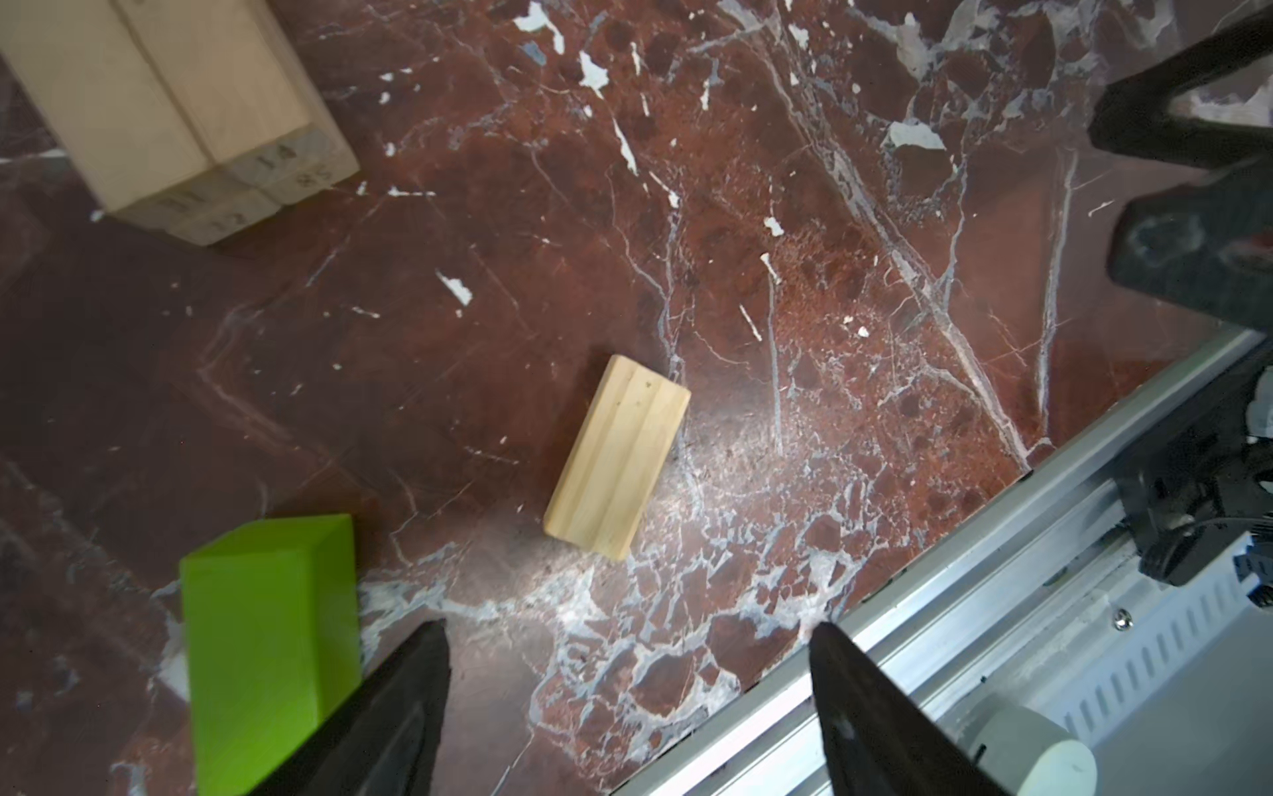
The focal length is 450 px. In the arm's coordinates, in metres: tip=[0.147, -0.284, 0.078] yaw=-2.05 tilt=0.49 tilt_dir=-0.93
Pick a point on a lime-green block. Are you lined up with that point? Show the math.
Lime-green block: pixel (267, 584)
Spot straight below the gripper: (590, 553)
Offset right in the image ≈ -0.087 m
Offset up in the image ≈ 0.004 m
Image right, in the arm's axes = (cos(yaw), sin(yaw)) = (cos(-2.05), sin(-2.05)) = (-0.461, -0.887)
Image up, in the arm's axes = (-sin(yaw), cos(yaw)) = (0.887, -0.461)
Move = offset right · image right + offset up · image up = -0.087 · (-0.461, -0.887) + 0.004 · (0.887, -0.461) = (0.044, 0.075) m
Goal = tip + move = (0.147, -0.284) + (0.044, 0.075) = (0.191, -0.209) m
Distance to move = √(0.044² + 0.075²) = 0.087 m
Lined up (within 0.02 m)? 0.087 ≥ 0.02, so no
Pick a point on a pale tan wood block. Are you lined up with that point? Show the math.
Pale tan wood block: pixel (625, 438)
Spot straight below the gripper: (590, 553)
Offset right in the image ≈ 0.012 m
Offset up in the image ≈ 0.036 m
Image right, in the arm's axes = (cos(yaw), sin(yaw)) = (cos(-2.05), sin(-2.05)) = (-0.461, -0.887)
Image up, in the arm's axes = (-sin(yaw), cos(yaw)) = (0.887, -0.461)
Move = offset right · image right + offset up · image up = 0.012 · (-0.461, -0.887) + 0.036 · (0.887, -0.461) = (0.026, -0.027) m
Goal = tip + move = (0.147, -0.284) + (0.026, -0.027) = (0.173, -0.311) m
Distance to move = √(0.026² + (-0.027)²) = 0.037 m
Lined up (within 0.02 m)? 0.037 ≥ 0.02, so no
